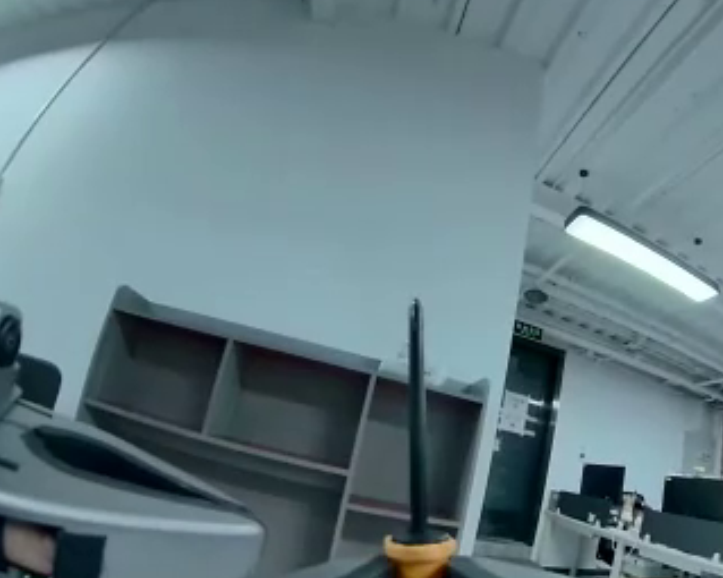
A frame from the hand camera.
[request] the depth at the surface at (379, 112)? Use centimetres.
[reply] That's 116.5 centimetres.
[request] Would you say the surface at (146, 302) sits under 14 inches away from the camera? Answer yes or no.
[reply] no
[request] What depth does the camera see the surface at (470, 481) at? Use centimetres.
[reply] It's 61.0 centimetres away.
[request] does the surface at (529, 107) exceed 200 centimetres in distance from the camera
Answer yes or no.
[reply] no
